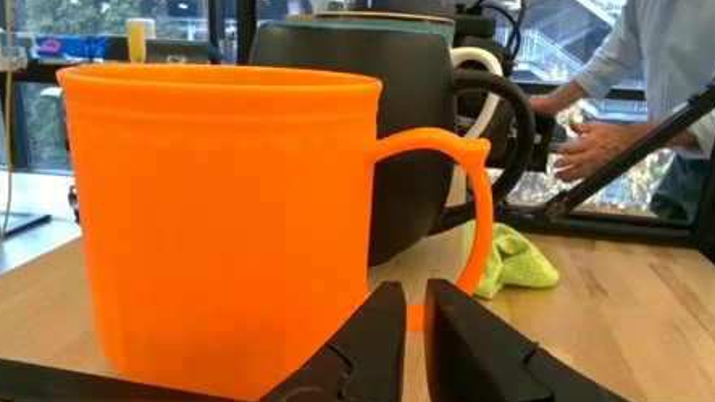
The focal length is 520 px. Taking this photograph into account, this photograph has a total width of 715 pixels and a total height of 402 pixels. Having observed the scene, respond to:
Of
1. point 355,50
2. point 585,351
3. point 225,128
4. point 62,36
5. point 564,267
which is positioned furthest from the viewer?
point 62,36

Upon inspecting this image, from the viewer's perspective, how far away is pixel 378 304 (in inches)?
3.55

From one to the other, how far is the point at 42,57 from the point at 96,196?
2.462m

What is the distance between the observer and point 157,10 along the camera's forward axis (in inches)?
140.31

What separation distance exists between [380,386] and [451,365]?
0.023 meters

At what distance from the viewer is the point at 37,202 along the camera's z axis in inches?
129.10

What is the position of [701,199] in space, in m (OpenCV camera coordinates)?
(0.469, -0.002, 0.698)

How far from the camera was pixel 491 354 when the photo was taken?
0.070 meters

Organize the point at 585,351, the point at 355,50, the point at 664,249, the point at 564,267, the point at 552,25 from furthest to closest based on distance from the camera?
1. the point at 552,25
2. the point at 664,249
3. the point at 564,267
4. the point at 585,351
5. the point at 355,50

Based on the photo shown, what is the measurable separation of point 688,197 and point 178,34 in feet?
11.412

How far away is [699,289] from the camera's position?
1.942 ft

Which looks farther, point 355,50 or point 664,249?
point 664,249

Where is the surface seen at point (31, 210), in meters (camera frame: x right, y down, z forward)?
(-1.938, 0.060, 3.120)

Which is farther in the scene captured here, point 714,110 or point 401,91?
point 714,110

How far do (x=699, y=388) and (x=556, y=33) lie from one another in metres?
3.383

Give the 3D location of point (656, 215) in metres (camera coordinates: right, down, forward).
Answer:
(0.466, 0.023, 0.801)

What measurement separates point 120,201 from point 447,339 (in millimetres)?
99

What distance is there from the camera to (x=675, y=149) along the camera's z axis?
0.779 meters

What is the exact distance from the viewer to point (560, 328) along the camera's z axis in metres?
0.489

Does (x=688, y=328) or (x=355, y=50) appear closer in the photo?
(x=355, y=50)

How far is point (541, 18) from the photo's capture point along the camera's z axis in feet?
11.071

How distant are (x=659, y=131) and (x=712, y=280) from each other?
0.653ft

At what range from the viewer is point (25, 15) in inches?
143.78
